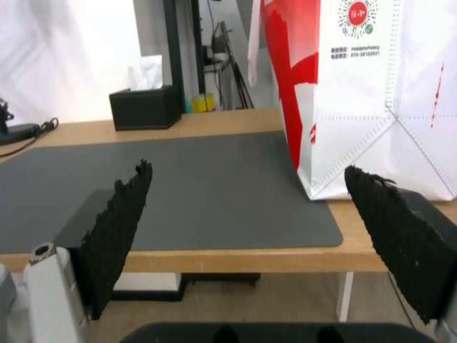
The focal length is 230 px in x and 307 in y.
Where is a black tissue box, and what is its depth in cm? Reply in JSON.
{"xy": [151, 108], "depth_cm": 75.6}
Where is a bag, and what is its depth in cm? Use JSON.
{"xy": [365, 68], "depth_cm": 30.3}
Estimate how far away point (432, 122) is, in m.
0.301
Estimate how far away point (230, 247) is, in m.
0.312
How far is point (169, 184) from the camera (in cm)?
45.9
